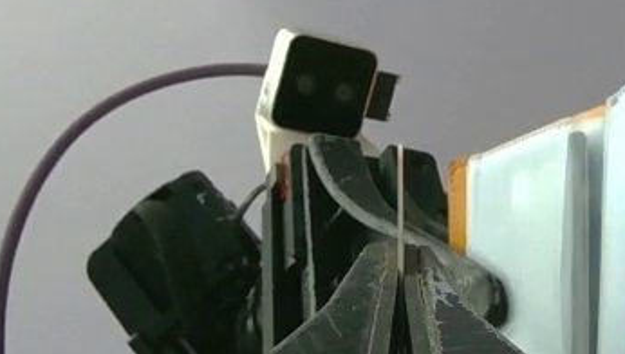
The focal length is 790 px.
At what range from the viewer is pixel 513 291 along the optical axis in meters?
0.206

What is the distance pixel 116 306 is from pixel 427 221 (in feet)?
0.542

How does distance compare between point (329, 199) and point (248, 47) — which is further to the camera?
point (248, 47)

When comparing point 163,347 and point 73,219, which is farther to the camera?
point 73,219

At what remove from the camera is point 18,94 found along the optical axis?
0.753m

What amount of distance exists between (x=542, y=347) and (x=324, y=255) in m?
0.110

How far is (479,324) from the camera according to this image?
0.100 m

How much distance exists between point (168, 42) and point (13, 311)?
0.274 meters

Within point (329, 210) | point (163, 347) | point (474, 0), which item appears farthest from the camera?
point (474, 0)

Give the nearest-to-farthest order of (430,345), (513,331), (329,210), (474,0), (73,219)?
(430,345) → (513,331) → (329,210) → (73,219) → (474,0)

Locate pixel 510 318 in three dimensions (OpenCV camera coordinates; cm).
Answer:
(5.3, 3.8, 20.6)

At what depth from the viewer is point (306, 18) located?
772 mm

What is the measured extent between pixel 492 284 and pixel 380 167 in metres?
0.114

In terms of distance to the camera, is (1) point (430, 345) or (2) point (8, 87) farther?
(2) point (8, 87)

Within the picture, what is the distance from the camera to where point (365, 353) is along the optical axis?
0.091 m

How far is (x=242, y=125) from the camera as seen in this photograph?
0.746 meters

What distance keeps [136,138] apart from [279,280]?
47.9 centimetres

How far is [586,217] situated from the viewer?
0.179 meters

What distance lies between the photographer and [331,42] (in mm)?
328

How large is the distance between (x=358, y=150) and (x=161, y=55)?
1.624 ft

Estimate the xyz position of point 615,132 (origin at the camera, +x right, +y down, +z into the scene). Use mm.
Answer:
(70, -10, 174)

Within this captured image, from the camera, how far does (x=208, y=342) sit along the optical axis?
0.360 m

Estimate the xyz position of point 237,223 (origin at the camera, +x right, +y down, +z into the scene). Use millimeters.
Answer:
(-34, 21, 380)
